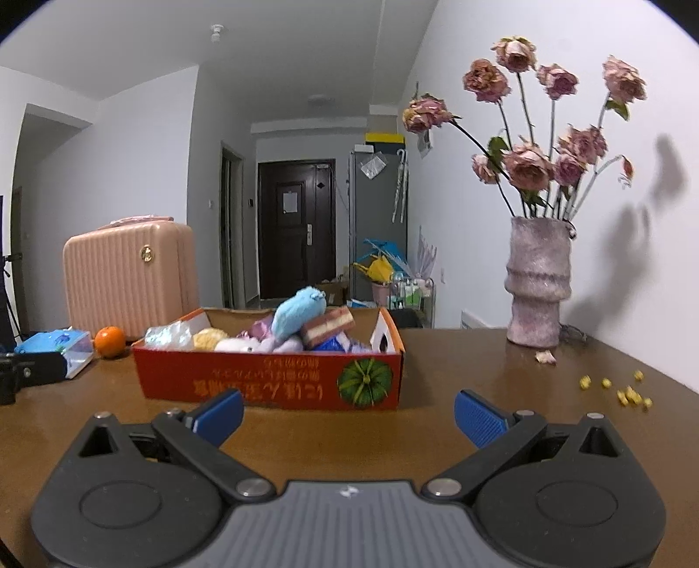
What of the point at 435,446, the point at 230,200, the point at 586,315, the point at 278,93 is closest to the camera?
the point at 435,446

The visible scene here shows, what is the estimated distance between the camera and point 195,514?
0.044 meters

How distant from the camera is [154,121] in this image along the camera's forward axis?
2238mm

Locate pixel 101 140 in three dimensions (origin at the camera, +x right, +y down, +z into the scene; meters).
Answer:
(-2.558, -1.792, 2.228)

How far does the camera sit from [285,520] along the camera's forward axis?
0.046m

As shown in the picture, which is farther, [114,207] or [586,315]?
[114,207]

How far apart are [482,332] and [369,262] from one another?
2.301m

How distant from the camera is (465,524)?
0.146 ft

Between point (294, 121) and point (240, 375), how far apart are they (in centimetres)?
470.9

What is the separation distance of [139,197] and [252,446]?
3.080 metres

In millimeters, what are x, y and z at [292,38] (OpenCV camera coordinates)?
(-483, -2324, 1952)

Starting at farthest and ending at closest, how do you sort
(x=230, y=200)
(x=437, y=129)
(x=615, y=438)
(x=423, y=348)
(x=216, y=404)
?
(x=230, y=200), (x=437, y=129), (x=423, y=348), (x=216, y=404), (x=615, y=438)

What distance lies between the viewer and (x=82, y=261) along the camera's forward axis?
490 millimetres

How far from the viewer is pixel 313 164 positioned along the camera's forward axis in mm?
4448

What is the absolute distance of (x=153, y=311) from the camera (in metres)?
0.525

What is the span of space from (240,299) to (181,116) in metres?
2.293

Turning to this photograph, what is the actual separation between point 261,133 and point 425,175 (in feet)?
10.232

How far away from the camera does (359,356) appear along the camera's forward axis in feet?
1.081

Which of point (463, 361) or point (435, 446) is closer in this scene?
point (435, 446)

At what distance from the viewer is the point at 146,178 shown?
2.370m

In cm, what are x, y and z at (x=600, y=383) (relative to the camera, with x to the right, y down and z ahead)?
(37.0, 10.1, 36.8)

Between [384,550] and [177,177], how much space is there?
10.103ft

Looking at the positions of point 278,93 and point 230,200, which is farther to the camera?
point 230,200
